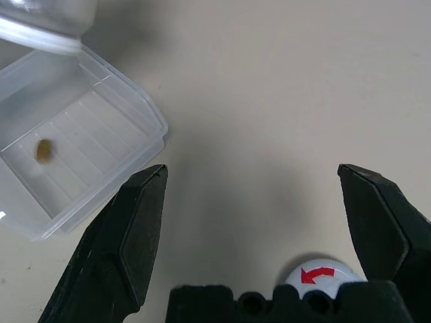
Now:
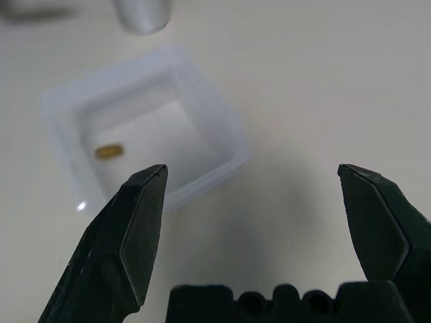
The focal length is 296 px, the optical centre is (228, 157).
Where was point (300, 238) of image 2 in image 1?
[254, 195]
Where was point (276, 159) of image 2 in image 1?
[218, 125]
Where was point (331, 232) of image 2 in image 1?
[282, 182]
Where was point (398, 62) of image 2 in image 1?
[322, 6]
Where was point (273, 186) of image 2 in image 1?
[220, 151]
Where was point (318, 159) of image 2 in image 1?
[259, 116]
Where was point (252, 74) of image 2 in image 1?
[181, 45]
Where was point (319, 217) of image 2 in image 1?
[269, 171]
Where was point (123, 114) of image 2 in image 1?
[53, 112]
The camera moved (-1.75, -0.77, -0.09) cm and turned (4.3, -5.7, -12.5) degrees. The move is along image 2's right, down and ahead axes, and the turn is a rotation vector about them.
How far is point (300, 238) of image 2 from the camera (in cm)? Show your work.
Same point in image 1: (254, 195)
Lens distortion: small
Without the rotation = (254, 195) rotated by (-4.3, 5.7, 12.5) degrees = (273, 226)
Shift in x = 273 - 300 = -27 px
Pixels from centre = 273 - 228 = 45 px
Depth = (focal length * move right - pixels from centre * move ahead) / shift = (296 * (-1.75) - 45 * (-0.09)) / (-27) = (-518 - (-4.05)) / (-27) = -513.95 / (-27) = 19.0 cm
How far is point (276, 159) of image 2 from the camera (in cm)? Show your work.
Same point in image 1: (218, 125)
Lens distortion: small
Without the rotation = (218, 125) rotated by (-4.3, 5.7, 12.5) degrees = (252, 149)
Shift in x = 252 - 276 = -24 px
Pixels from centre = 252 - 228 = 24 px
Depth = (focal length * move right - pixels from centre * move ahead) / shift = (296 * (-1.75) - 24 * (-0.09)) / (-24) = (-518 - (-2.16)) / (-24) = -515.84 / (-24) = 21.5 cm
